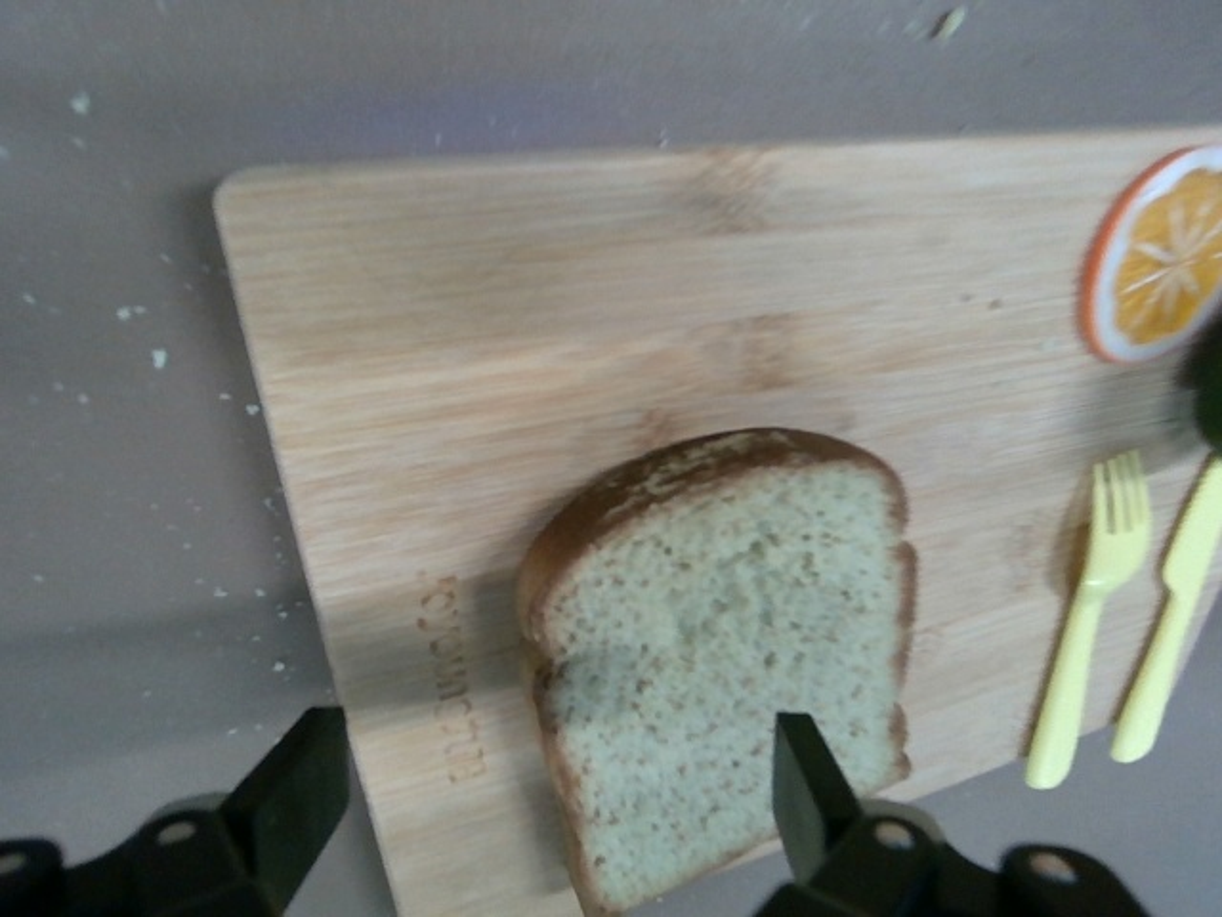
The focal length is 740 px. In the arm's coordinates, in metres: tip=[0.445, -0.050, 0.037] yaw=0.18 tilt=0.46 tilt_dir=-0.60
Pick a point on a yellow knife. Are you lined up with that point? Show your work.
Yellow knife: at (1175, 610)
Going straight down, the gripper lands at: (551, 693)
Error right in the image ~ 0.250 m
Error up in the image ~ -0.052 m (measured parallel to the ground, though from here the point appears above the landing spot)
Image right, in the arm's axes = (cos(yaw), sin(yaw)) = (cos(0.18), sin(0.18)) = (0.984, 0.179)
Image up, in the arm's axes = (-sin(yaw), cos(yaw)) = (-0.179, 0.984)
Move = error right * image right + error up * image up = 0.250 * (0.984, 0.179) + (-0.052) * (-0.179, 0.984) = (0.255, -0.006) m
Goal = tip + move = (0.445, -0.050) + (0.255, -0.006) = (0.700, -0.056) m
Distance to move = sqrt(0.255**2 + (-0.006)**2) = 0.255 m
Lined up (within 0.02 m)? 0.255 >= 0.02, so no
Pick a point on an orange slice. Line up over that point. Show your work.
Orange slice: at (1159, 255)
Going straight down, the gripper lands at: (551, 693)
Error right in the image ~ 0.177 m
Error up in the image ~ 0.089 m
Image right, in the arm's axes = (cos(yaw), sin(yaw)) = (cos(0.18), sin(0.18)) = (0.984, 0.179)
Image up, in the arm's axes = (-sin(yaw), cos(yaw)) = (-0.179, 0.984)
Move = error right * image right + error up * image up = 0.177 * (0.984, 0.179) + 0.089 * (-0.179, 0.984) = (0.158, 0.119) m
Goal = tip + move = (0.445, -0.050) + (0.158, 0.119) = (0.603, 0.069) m
Distance to move = sqrt(0.158**2 + 0.119**2) = 0.198 m
Lined up to begin with (within 0.02 m)? 0.198 >= 0.02, so no
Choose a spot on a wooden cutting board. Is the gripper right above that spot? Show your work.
Wooden cutting board: at (478, 346)
Going straight down, the gripper lands at: (551, 693)
Error right in the image ~ -0.008 m
Error up in the image ~ 0.082 m
Image right, in the arm's axes = (cos(yaw), sin(yaw)) = (cos(0.18), sin(0.18)) = (0.984, 0.179)
Image up, in the arm's axes = (-sin(yaw), cos(yaw)) = (-0.179, 0.984)
Move = error right * image right + error up * image up = -0.008 * (0.984, 0.179) + 0.082 * (-0.179, 0.984) = (-0.023, 0.079) m
Goal = tip + move = (0.445, -0.050) + (-0.023, 0.079) = (0.422, 0.029) m
Distance to move = sqrt((-0.023)**2 + 0.079**2) = 0.082 m
Lined up (within 0.02 m)? 0.082 >= 0.02, so no
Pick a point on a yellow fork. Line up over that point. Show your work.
Yellow fork: at (1083, 631)
Going straight down, the gripper lands at: (551, 693)
Error right in the image ~ 0.199 m
Error up in the image ~ -0.046 m (measured parallel to the ground, though from here the point appears above the landing spot)
Image right, in the arm's axes = (cos(yaw), sin(yaw)) = (cos(0.18), sin(0.18)) = (0.984, 0.179)
Image up, in the arm's axes = (-sin(yaw), cos(yaw)) = (-0.179, 0.984)
Move = error right * image right + error up * image up = 0.199 * (0.984, 0.179) + (-0.046) * (-0.179, 0.984) = (0.204, -0.010) m
Goal = tip + move = (0.445, -0.050) + (0.204, -0.010) = (0.649, -0.060) m
Distance to move = sqrt(0.204**2 + (-0.010)**2) = 0.204 m
Lined up to begin with (within 0.02 m)? 0.204 >= 0.02, so no
